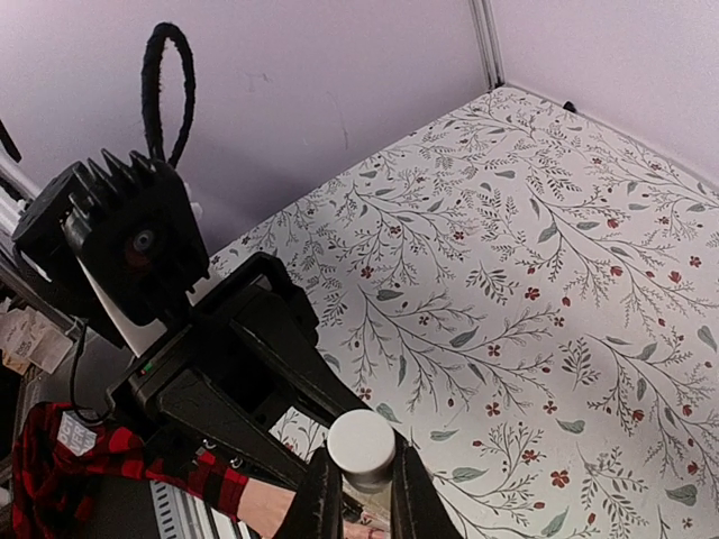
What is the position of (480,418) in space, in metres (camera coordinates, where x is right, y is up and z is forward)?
(0.112, -0.141, 0.328)

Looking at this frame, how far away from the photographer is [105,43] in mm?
410

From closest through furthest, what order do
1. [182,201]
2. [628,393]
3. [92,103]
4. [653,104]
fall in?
1. [182,201]
2. [628,393]
3. [653,104]
4. [92,103]

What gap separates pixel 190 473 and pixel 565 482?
1.183ft

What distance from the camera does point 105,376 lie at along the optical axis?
21.36 inches

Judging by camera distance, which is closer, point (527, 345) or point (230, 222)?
point (527, 345)

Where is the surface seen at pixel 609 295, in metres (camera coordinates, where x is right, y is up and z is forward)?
(0.265, -0.030, 0.350)

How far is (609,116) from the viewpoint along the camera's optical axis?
0.519 metres

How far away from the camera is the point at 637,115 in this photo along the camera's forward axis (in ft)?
1.511

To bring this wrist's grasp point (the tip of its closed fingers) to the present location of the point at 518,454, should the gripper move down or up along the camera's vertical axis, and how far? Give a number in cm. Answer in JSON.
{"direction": "down", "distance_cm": 11.4}

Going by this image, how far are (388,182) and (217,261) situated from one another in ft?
1.037

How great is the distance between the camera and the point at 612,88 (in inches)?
18.74

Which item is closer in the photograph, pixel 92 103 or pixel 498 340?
pixel 498 340

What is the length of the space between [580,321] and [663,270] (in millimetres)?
127

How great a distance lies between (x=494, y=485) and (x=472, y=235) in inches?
11.73

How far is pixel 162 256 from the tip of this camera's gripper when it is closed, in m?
0.082

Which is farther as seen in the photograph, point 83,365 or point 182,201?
point 83,365

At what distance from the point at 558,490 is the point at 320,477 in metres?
0.294

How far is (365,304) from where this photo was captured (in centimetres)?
46.1

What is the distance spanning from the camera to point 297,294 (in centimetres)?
17.6

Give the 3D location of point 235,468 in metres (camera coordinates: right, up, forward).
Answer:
(-0.054, -0.086, 0.143)

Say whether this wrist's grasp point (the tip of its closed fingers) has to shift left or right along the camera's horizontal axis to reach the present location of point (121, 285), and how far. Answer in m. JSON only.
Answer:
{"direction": "left", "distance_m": 0.069}

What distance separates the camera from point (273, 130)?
2.051ft

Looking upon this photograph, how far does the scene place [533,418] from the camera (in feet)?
1.012

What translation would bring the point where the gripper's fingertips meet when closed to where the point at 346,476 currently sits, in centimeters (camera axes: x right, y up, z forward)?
(-0.5, 0.4, -1.3)

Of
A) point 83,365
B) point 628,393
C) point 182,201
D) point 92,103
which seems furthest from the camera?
point 83,365

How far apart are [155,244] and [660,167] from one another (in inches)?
23.67
